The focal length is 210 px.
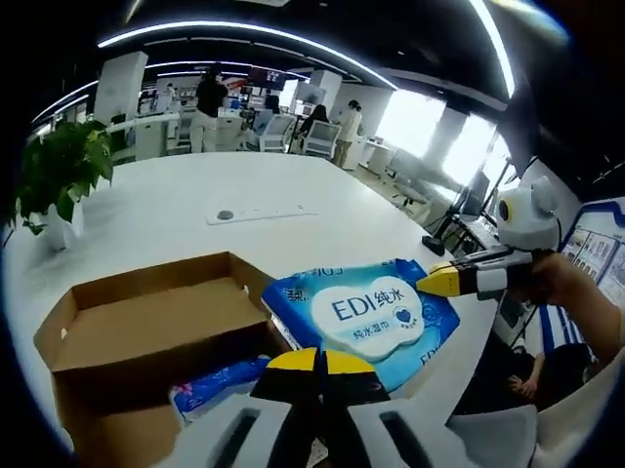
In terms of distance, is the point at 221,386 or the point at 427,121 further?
the point at 427,121

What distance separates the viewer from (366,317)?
5.75 inches

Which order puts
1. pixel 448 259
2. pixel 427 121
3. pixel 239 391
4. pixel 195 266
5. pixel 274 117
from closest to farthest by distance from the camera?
pixel 239 391 < pixel 195 266 < pixel 448 259 < pixel 274 117 < pixel 427 121

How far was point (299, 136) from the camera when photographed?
277.0 cm

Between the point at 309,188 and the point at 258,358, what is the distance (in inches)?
24.01

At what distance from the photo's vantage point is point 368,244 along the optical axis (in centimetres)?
52.8

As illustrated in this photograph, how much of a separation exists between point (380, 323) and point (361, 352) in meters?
0.03

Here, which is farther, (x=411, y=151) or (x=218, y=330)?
(x=411, y=151)

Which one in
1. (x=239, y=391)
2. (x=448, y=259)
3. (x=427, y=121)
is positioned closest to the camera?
(x=239, y=391)

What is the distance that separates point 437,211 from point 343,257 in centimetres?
201.4

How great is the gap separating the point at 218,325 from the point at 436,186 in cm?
244.5

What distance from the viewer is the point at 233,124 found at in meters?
2.17

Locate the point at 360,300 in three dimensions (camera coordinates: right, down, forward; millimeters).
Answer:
(30, 36, 156)

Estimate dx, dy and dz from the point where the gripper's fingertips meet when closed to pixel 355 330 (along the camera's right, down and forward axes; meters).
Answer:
(0.026, 0.002, 0.010)

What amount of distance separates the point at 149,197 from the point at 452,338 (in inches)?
32.85

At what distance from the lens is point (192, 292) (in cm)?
24.6

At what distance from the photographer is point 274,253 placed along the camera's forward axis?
39.6 centimetres

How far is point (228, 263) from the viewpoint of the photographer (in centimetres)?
29.7

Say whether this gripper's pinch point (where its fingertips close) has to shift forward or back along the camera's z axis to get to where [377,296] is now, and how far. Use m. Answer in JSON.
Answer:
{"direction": "forward", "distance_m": 0.046}

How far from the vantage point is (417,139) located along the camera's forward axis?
12.272 ft

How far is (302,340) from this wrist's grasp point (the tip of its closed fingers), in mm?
12

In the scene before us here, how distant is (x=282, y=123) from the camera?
215.3cm

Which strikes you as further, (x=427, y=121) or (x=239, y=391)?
(x=427, y=121)

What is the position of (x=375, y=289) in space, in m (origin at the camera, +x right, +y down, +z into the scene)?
(0.047, 0.031, 0.177)

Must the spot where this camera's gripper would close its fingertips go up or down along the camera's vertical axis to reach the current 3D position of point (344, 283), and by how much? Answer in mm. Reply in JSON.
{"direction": "up", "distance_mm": 27}

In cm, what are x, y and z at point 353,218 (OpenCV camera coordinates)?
(9.3, -10.8, 61.7)

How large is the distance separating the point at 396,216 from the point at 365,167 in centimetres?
410.2
